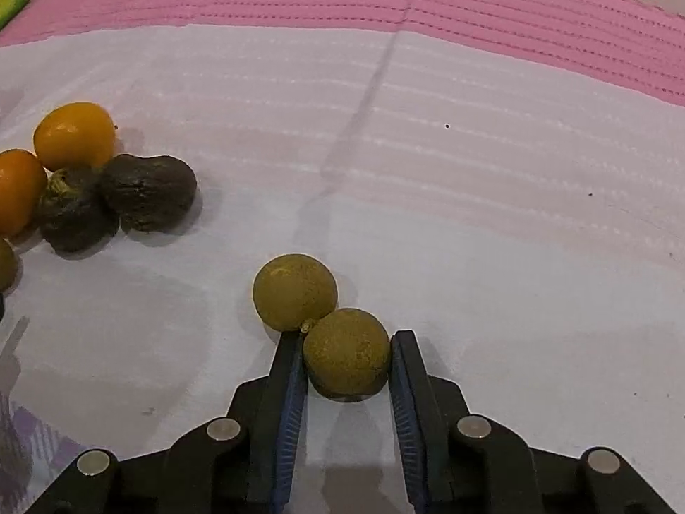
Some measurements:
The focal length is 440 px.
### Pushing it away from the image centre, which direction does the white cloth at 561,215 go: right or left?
right

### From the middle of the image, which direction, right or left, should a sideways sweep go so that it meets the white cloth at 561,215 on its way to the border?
right

